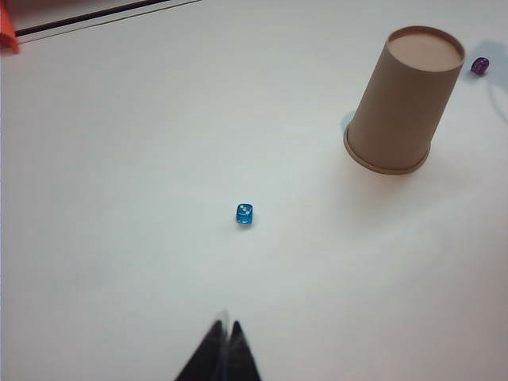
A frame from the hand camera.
- the tan paper cup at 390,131 distance from fingertips (cm): 22.4
- fingers to the tiny glossy blue die at 244,210 forward along the tool axis (cm): 15.9
